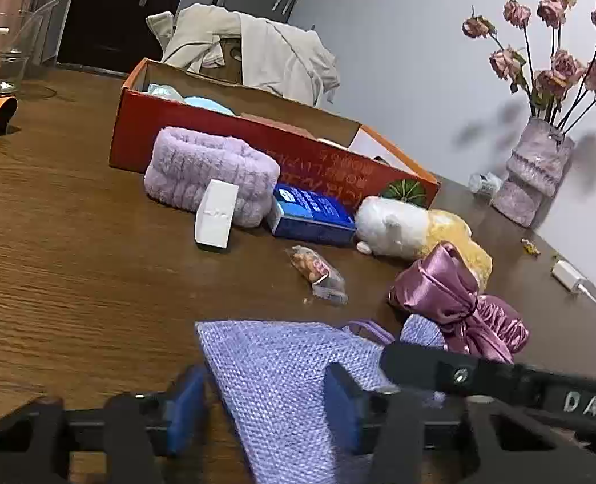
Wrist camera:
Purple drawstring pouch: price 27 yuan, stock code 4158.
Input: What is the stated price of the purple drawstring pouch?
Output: The stated price of the pouch is 27 yuan.
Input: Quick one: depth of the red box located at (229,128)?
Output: Its depth is about 0.350 m.
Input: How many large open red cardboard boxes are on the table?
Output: There is one large open red cardboard box on the table.
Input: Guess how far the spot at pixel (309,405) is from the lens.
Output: It's 0.161 m away.
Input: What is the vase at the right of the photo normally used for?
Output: Holding flowers.
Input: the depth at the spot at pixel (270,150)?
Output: Approximately 0.372 m.
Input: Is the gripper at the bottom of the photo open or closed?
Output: It is open.
